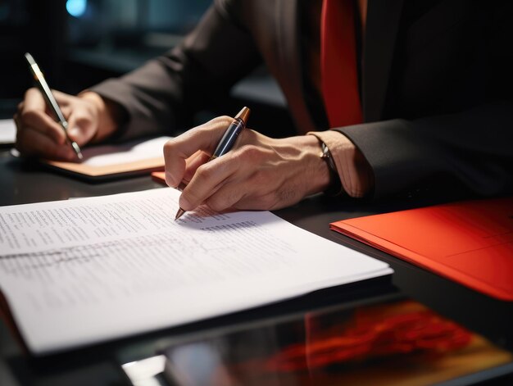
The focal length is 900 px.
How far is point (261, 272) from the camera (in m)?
0.667
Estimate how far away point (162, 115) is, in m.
1.196
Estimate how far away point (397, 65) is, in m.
1.013
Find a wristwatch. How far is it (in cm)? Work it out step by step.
Position in the image: (333, 172)
Edges: (320, 139), (337, 195)
Size in the image = sqrt((337 - 320)^2 + (195 - 139)^2) = 59 px
Actual size: about 5.7 cm
Distance from the camera = focal length * actual size / size in the image = 900 * 5.7 / 59 = 86.9 cm
